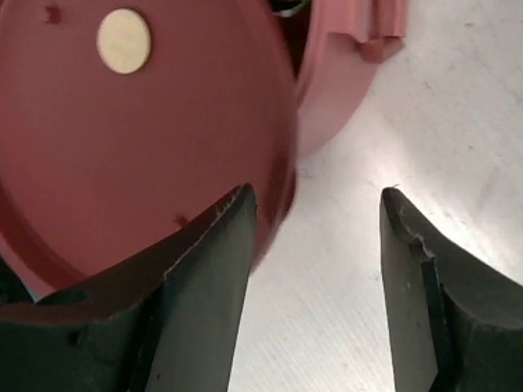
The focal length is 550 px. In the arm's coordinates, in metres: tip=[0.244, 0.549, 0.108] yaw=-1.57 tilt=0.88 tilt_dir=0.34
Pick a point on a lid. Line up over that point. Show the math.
Lid: at (120, 74)
Going straight down, the gripper lands at: (401, 165)
Gap right in the image ≈ -0.078 m
Gap up in the image ≈ 0.035 m
Image right, in the arm's axes = (cos(yaw), sin(yaw)) = (cos(-1.57), sin(-1.57)) = (0.001, -1.000)
Image up, in the arm's axes = (-sin(yaw), cos(yaw)) = (1.000, 0.001)
Move = gap right * image right + gap up * image up = -0.078 * (0.001, -1.000) + 0.035 * (1.000, 0.001) = (0.035, 0.078) m
New position = tip + move = (0.244, 0.549) + (0.035, 0.078) = (0.279, 0.627) m
Distance to move = sqrt(0.035^2 + 0.078^2) = 0.085 m
Already lined up (within 0.02 m)? 0.085 >= 0.02, so no
